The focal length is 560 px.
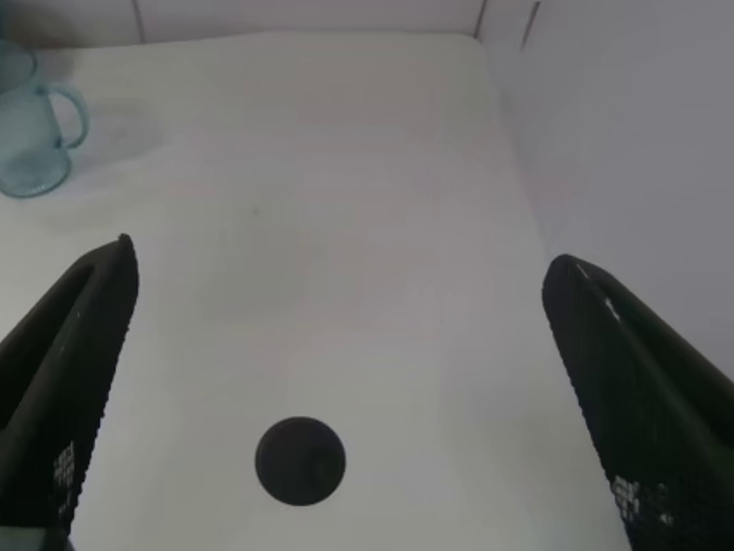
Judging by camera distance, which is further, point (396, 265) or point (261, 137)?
point (261, 137)

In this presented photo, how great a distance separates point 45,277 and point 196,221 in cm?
13.1

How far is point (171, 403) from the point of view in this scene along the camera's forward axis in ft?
1.225

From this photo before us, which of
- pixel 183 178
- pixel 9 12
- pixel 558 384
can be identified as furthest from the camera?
pixel 9 12

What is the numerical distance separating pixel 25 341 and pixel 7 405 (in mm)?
11

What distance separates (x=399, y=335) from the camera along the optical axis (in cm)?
42.7

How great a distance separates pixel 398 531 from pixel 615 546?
0.430ft

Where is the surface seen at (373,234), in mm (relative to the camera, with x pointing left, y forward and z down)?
(-4, 486, -35)

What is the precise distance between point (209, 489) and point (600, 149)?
35.5cm

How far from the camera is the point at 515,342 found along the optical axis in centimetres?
43.6

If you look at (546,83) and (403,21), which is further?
(403,21)

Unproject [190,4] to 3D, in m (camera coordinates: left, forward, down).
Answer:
(0.203, 0.630, -0.313)

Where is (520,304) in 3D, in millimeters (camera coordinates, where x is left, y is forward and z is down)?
(-118, 458, 23)

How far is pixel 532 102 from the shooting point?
0.538m

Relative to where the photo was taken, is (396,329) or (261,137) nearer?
(396,329)

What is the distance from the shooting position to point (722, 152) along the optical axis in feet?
1.025

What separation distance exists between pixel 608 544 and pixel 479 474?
0.272 ft

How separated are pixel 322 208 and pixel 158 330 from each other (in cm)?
18.0

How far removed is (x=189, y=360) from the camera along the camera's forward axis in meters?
0.394

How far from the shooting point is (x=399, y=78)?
624 millimetres

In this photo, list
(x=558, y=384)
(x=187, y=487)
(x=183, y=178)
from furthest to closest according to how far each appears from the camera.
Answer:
(x=183, y=178), (x=558, y=384), (x=187, y=487)

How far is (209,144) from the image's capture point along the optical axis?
0.534 m

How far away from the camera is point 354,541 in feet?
1.102
